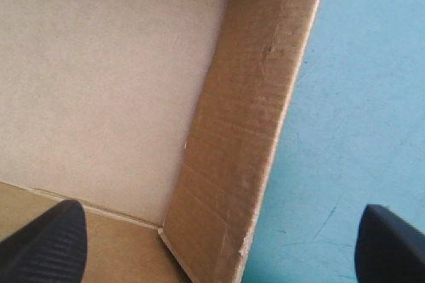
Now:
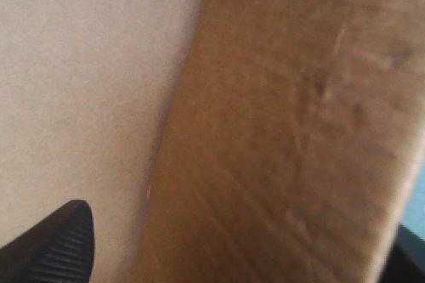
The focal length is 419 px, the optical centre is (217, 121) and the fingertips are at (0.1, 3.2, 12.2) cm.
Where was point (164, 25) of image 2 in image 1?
[195, 55]
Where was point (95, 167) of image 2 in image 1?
[152, 137]
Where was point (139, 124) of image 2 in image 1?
[180, 111]
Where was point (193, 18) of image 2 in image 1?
[211, 50]
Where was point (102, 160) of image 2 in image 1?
[156, 133]
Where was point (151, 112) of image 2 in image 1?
[187, 103]
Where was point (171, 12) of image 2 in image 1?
[199, 47]
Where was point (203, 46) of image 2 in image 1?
[219, 56]
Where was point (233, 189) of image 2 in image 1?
[237, 105]
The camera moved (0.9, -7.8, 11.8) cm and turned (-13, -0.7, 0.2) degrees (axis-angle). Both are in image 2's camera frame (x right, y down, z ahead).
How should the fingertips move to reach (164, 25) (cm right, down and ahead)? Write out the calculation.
Match in image 1: (195, 55)
Lens distortion: small
With the camera's turn undone = (195, 55) rotated by (13, 0.7, -0.2) degrees = (198, -48)
Parallax in y = -48 - 25 = -73 px
Pixels from centre = -48 - 121 = -169 px
Depth = (focal length * move down - pixels from centre * move ahead) / parallax = (419 * (-7.8) - (-169) * 11.8) / (-73) = (-3268.2 - (-1994.2)) / (-73) = -1274 / (-73) = 17.5 cm
Right of the camera = (x - centre x) * depth / focal length = (164 - 217) * 17.5 / 419 = -2.2 cm
Down from the camera = (y - centre y) * depth / focal length = (25 - 121) * 17.5 / 419 = -4.0 cm
From the fingertips = (right, down, depth) - fingertips = (-2.2, -4.0, 17.5) - (0.1, 3.2, 12.2) = (-2.3, -7.2, 5.3) cm
Between the fingers? no
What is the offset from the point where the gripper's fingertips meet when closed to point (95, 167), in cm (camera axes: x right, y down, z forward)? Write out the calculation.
Match in image 1: (152, 137)
Lens distortion: small
With the camera's turn undone = (152, 137) rotated by (13, 0.7, -0.2) degrees = (156, 41)
Parallax in y = 41 - 167 = -126 px
Pixels from centre = 41 - 121 = -80 px
Depth = (focal length * move down - pixels from centre * move ahead) / parallax = (419 * (-7.8) - (-80) * 11.8) / (-126) = (-3268.2 - (-944)) / (-126) = -2324.2 / (-126) = 18.4 cm
Right of the camera = (x - centre x) * depth / focal length = (95 - 217) * 18.4 / 419 = -5.4 cm
Down from the camera = (y - centre y) * depth / focal length = (167 - 121) * 18.4 / 419 = 2.0 cm
From the fingertips = (right, down, depth) - fingertips = (-5.4, 2.0, 18.4) - (0.1, 3.2, 12.2) = (-5.5, -1.2, 6.2) cm
Between the fingers? no
